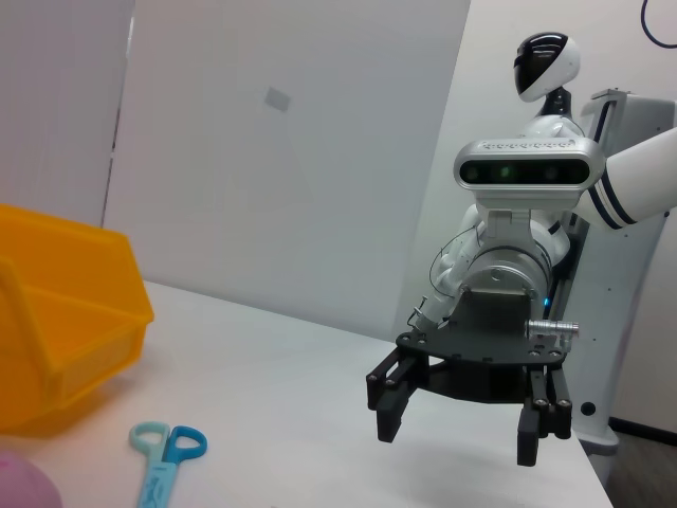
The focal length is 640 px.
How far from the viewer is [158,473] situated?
1.314 ft

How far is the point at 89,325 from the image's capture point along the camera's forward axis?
51.7cm

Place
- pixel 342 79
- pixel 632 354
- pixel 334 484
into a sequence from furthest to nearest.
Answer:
pixel 632 354, pixel 342 79, pixel 334 484

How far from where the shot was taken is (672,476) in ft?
7.237

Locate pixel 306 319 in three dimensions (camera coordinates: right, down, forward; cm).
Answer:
(-3.3, 8.1, 83.7)

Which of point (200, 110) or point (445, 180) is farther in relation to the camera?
point (445, 180)

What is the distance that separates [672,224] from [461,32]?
1732 mm

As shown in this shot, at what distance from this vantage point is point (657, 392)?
7.420 feet

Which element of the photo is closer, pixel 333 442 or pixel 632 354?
pixel 333 442

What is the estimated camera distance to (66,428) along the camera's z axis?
0.445m

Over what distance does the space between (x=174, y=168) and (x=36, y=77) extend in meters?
0.207

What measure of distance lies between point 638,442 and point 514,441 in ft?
7.118

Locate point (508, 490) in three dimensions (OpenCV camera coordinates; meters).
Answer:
(0.135, 0.178, 0.495)

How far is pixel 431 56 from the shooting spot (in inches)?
30.44

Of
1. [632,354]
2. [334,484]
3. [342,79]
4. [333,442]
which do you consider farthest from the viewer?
[632,354]

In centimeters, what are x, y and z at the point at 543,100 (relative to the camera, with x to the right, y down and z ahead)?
(72.7, -53.9, 222.9)

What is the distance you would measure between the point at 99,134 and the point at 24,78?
0.163 metres

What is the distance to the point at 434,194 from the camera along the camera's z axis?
2.380 meters

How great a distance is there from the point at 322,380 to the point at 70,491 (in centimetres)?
29.1

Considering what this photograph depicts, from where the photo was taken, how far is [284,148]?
31.68 inches

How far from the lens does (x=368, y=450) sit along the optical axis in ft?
1.670

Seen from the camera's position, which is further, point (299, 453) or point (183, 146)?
point (183, 146)

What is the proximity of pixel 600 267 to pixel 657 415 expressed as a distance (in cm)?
73.1
